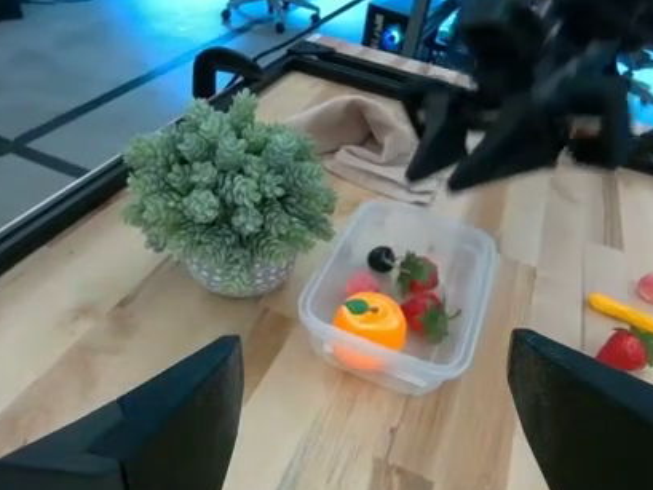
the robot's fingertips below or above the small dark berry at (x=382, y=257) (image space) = below
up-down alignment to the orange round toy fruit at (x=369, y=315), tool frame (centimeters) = down: 10.1
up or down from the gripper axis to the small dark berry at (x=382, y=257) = down
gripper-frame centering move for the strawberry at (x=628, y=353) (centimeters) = right: 22.5 and down: 14.6
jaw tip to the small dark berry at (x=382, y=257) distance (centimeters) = 34.8
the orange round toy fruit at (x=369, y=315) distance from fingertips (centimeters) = 25.4
